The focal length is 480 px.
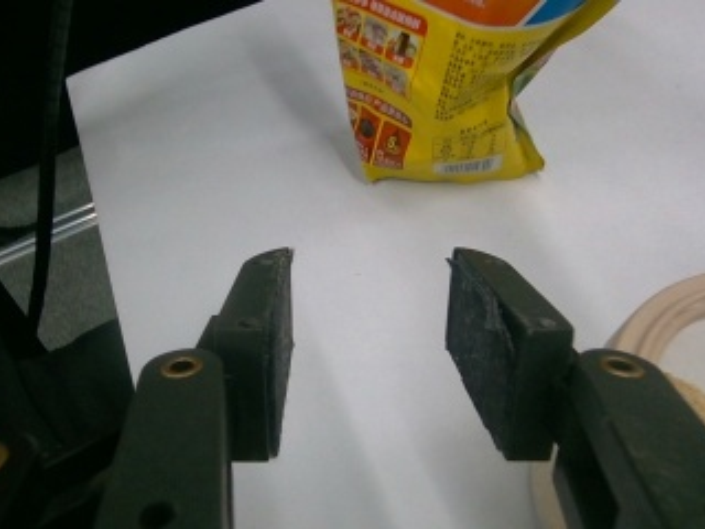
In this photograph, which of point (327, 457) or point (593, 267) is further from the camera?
point (593, 267)

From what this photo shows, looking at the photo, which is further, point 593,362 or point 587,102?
point 587,102

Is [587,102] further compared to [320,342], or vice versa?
[587,102]

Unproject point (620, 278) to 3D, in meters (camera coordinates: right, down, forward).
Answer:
(0.122, 0.007, 0.223)

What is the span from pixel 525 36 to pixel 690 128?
5.82 inches

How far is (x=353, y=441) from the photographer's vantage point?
0.20 metres

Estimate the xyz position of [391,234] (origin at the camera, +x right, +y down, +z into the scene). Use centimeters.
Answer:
(2.0, -1.5, 25.2)

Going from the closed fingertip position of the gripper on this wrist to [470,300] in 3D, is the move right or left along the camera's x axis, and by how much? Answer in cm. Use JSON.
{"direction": "right", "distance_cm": 1.9}

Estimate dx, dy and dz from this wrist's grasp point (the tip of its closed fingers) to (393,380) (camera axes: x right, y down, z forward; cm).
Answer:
(1.3, 4.4, 9.6)

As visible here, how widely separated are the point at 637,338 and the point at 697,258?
145mm

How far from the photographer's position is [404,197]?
0.26m

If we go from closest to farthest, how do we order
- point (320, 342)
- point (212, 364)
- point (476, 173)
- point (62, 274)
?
point (212, 364), point (320, 342), point (476, 173), point (62, 274)

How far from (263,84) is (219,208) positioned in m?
0.11

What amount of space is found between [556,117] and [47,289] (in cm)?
117.4

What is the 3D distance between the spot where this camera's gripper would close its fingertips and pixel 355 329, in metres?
0.12

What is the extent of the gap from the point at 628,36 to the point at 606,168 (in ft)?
0.40

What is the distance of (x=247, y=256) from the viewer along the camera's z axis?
25.6 centimetres

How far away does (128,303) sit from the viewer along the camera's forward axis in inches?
9.79

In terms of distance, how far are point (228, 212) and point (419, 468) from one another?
0.561ft

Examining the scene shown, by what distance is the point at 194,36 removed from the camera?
37.4 centimetres

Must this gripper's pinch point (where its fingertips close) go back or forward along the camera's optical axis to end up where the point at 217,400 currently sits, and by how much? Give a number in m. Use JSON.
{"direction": "back", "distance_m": 0.050}

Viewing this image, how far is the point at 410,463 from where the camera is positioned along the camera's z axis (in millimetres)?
190

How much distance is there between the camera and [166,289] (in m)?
0.25

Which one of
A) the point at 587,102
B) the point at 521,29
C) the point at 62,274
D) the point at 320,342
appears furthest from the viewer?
the point at 62,274

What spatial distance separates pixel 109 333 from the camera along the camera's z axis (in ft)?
0.98

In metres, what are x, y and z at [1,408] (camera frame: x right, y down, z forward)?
(-0.186, 0.077, 0.244)

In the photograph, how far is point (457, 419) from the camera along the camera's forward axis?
0.20m
